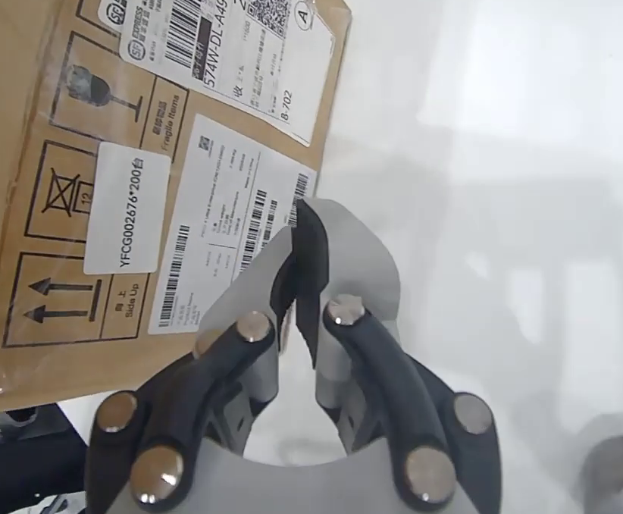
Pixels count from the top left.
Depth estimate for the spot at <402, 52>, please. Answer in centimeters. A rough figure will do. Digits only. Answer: 20
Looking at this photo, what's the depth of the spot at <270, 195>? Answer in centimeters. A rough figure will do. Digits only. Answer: 21
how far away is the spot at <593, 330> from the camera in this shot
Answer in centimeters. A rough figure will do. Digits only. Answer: 15
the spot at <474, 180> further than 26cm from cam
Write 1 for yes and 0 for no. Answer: 0
